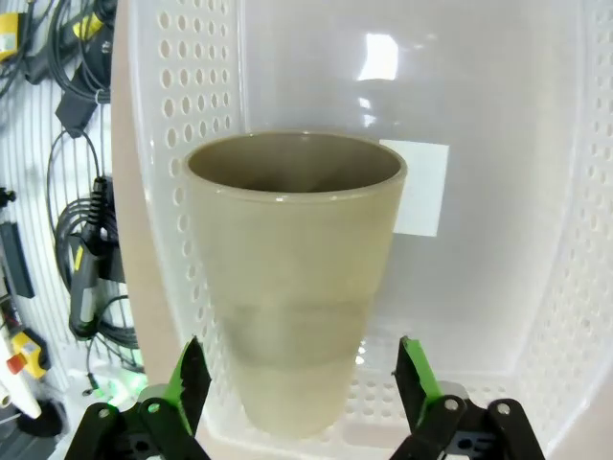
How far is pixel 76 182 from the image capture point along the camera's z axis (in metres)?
0.412

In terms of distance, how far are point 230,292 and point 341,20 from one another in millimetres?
150

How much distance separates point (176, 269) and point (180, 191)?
33mm

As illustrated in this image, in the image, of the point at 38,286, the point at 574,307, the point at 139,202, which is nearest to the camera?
the point at 574,307

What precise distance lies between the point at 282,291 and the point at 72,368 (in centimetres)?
66.8

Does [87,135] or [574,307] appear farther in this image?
[87,135]

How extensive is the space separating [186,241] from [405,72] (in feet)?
0.451

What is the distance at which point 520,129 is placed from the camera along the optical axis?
0.517ft

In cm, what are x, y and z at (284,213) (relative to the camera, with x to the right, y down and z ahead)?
(-0.6, -0.8, 9.5)

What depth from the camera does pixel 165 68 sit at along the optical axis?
11.3cm

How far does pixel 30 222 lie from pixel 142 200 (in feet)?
1.438

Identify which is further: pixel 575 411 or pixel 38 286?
pixel 38 286

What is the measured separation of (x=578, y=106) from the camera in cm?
14.3

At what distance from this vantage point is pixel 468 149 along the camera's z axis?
0.169 meters

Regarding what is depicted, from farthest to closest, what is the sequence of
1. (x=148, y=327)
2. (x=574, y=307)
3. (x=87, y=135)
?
(x=87, y=135), (x=148, y=327), (x=574, y=307)

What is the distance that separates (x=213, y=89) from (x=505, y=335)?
22.4 cm

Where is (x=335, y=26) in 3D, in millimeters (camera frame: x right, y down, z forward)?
(15, -117, 162)

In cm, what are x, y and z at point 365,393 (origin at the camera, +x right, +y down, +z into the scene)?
(3.9, 10.2, 22.0)

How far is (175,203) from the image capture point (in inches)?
5.30

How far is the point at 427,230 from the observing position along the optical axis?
189mm

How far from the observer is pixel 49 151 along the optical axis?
1.343 ft

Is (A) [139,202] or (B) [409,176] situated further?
(A) [139,202]

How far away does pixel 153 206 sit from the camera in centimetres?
12.4
